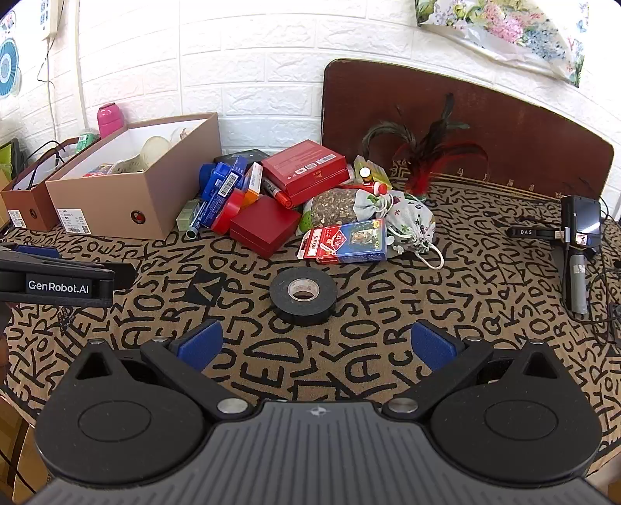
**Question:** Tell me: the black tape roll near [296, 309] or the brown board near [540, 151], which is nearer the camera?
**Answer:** the black tape roll

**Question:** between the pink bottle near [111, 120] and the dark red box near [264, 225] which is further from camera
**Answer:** the pink bottle

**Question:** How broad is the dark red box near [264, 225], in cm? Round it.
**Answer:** around 8 centimetres

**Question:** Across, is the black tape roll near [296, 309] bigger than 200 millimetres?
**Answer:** no

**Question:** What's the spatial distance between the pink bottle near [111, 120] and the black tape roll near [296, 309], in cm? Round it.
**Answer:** around 64 centimetres

